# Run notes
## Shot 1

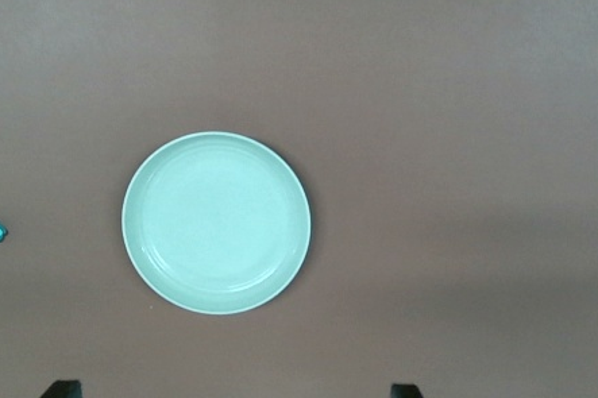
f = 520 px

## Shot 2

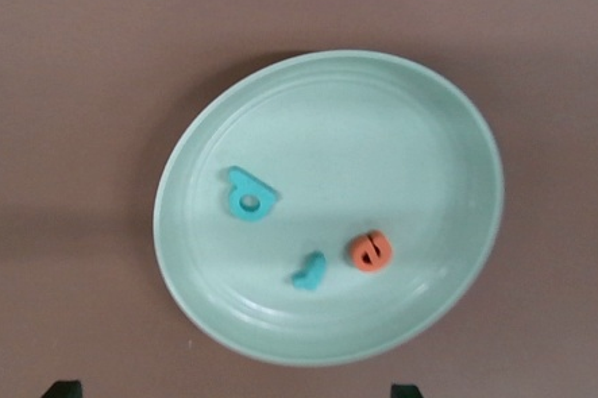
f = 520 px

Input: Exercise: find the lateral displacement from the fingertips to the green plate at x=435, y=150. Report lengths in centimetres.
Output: Right: 10.5 centimeters
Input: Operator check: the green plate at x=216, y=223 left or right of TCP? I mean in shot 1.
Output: Left
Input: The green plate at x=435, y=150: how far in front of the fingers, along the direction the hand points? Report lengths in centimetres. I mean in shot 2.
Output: 14.8 centimeters
